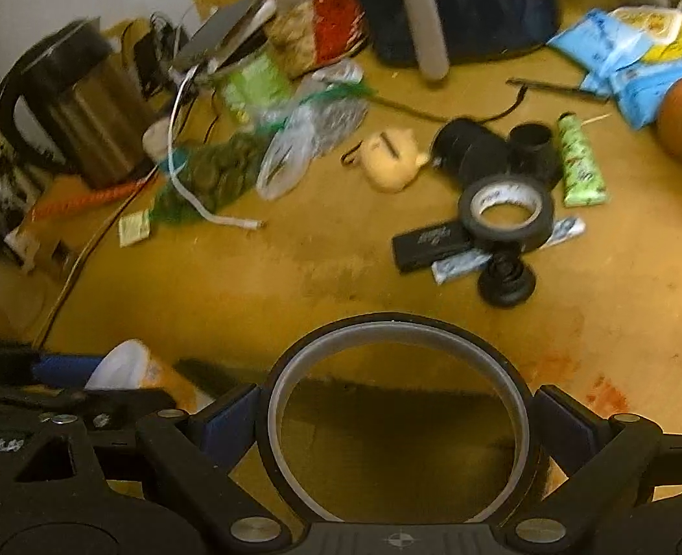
I want to know how far pixel (x=33, y=467) is from the camera. Measure in centimetres.

6.9

I want to know how far the box at (x=404, y=445) is from the camera. Measure in centimetres.

28.5

I want to know how far pixel (x=315, y=465) is from the camera. Measure in centimetres.

29.9

I want to know how far pixel (x=351, y=404) is from the camera. Measure in centimetres.

32.0

